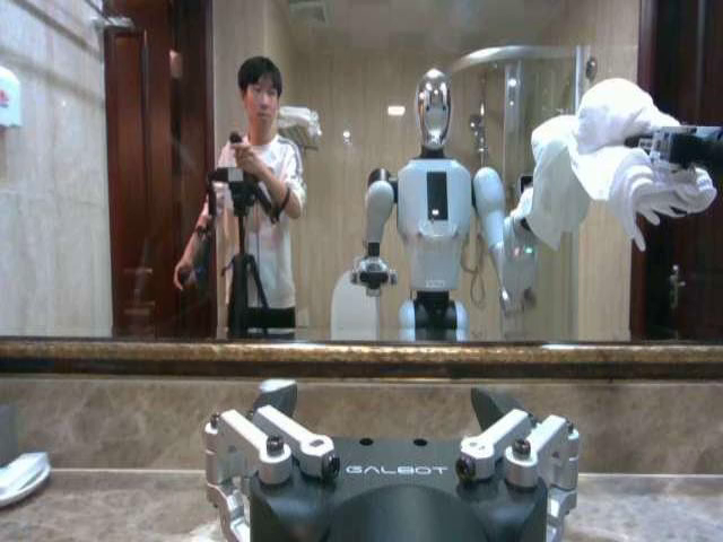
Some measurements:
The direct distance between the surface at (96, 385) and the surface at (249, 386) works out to 0.3 m.
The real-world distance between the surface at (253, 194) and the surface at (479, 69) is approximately 1.7 m.
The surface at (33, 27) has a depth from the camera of 1.0 m.
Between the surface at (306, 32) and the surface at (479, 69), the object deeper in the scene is the surface at (306, 32).
